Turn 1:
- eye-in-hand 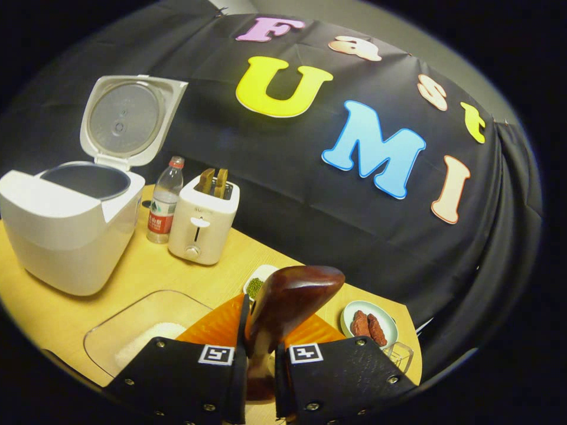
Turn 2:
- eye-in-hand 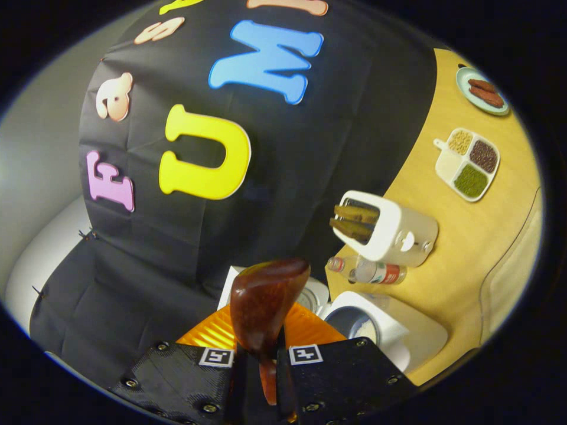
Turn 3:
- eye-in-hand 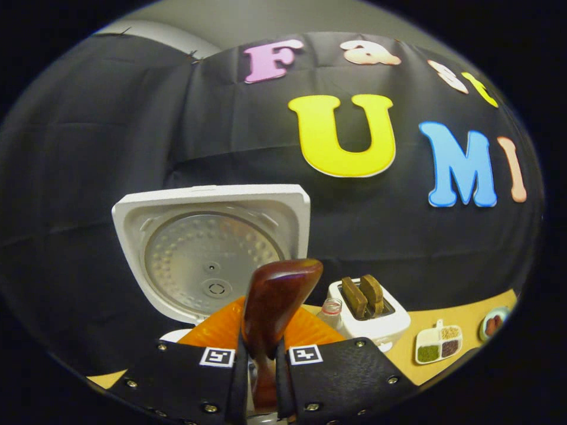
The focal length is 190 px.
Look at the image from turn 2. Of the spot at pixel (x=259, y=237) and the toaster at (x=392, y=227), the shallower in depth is the toaster at (x=392, y=227).
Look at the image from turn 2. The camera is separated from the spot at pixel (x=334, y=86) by 40.2 cm.
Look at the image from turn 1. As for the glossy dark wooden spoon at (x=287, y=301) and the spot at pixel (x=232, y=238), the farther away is the spot at pixel (x=232, y=238).
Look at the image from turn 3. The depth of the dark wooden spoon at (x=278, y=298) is 6.4 cm.
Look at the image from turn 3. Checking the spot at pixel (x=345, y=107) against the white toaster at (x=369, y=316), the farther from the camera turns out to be the spot at pixel (x=345, y=107).
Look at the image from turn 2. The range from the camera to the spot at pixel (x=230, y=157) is 51.9 cm.
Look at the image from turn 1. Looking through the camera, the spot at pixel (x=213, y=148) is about 60.1 cm away.
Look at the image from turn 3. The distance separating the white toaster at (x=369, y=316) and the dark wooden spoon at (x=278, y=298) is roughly 28.4 cm.
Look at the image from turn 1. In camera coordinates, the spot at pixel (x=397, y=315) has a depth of 45.6 cm.
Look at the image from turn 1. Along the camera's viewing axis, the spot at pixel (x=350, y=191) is 60.5 cm out.
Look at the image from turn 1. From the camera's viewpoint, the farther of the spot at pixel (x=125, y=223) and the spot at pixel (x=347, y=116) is the spot at pixel (x=347, y=116).
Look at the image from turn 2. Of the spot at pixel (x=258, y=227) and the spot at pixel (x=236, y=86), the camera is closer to the spot at pixel (x=236, y=86).
